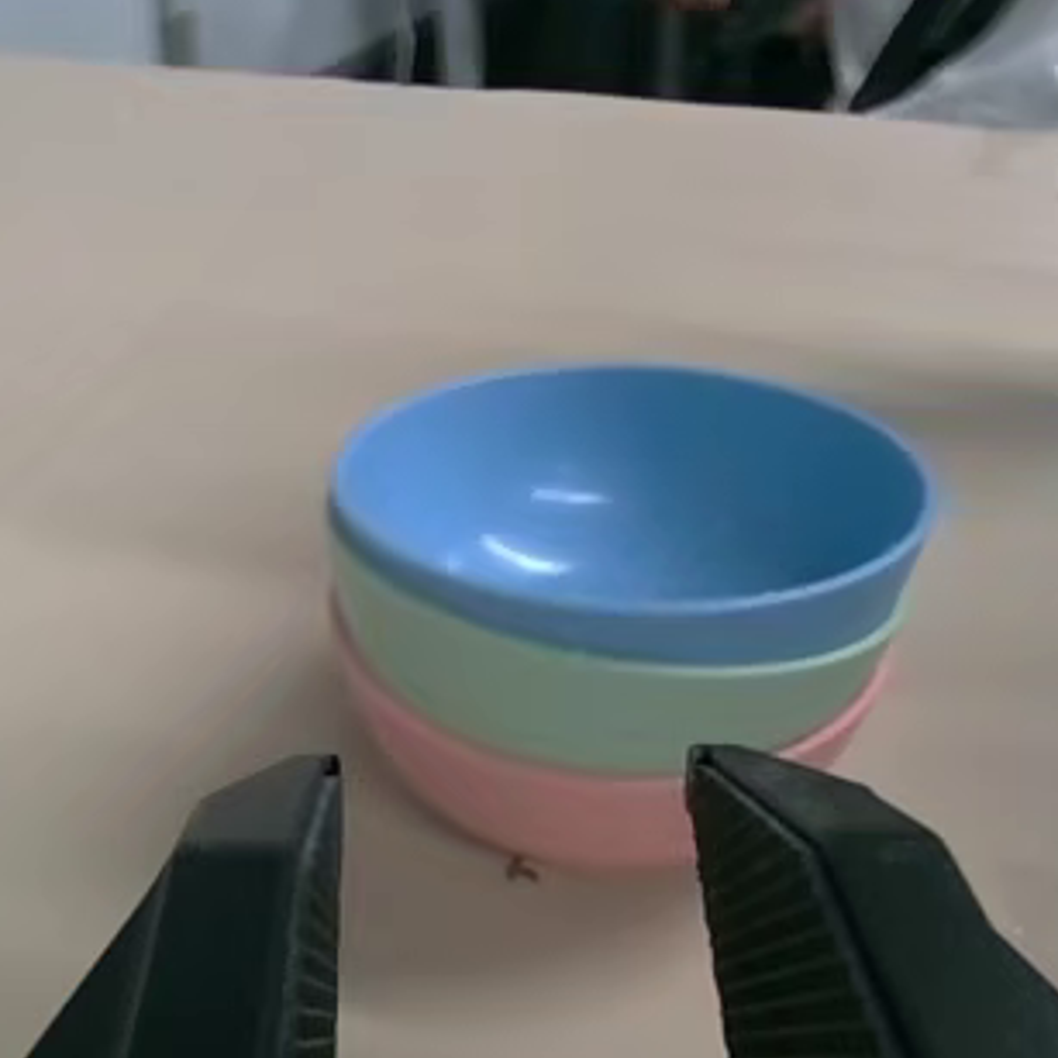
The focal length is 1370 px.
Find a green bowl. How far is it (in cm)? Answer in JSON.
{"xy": [542, 704], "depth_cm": 26.9}
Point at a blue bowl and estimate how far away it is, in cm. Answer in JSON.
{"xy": [642, 515], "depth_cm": 35.4}
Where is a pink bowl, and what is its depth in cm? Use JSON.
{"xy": [542, 811], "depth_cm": 28.6}
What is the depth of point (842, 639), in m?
0.267
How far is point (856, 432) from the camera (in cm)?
31.9
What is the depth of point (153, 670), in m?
0.380
